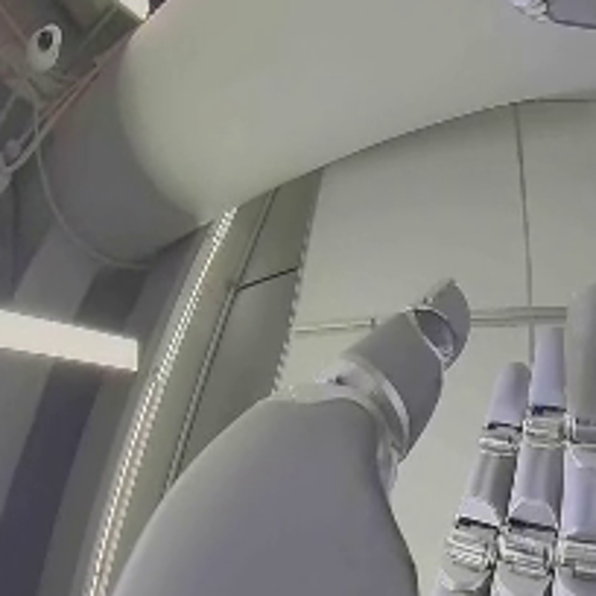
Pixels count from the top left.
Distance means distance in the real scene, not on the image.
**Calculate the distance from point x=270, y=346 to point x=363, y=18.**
~1092 mm

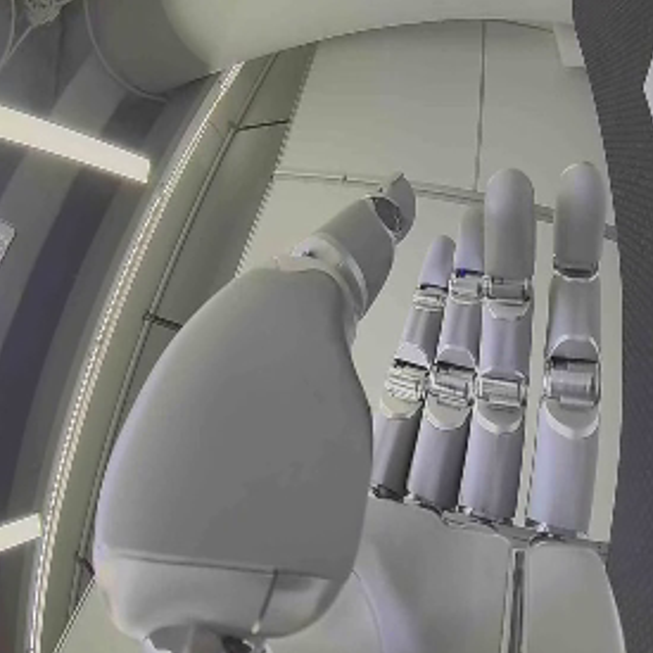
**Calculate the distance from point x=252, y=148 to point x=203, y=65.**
~504 mm

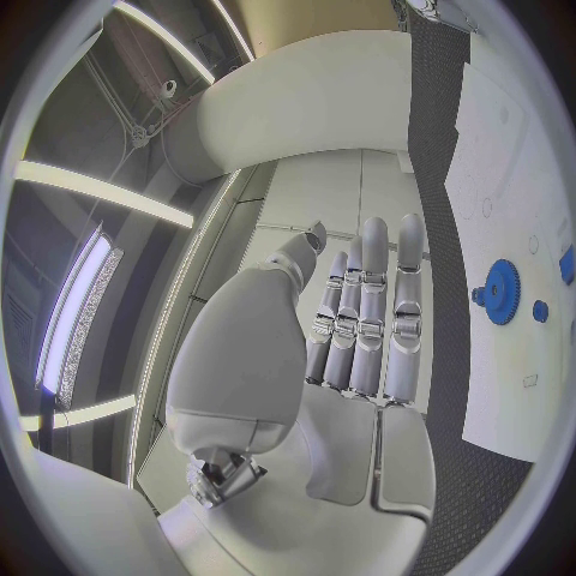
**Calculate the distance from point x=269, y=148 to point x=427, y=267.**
~1336 mm

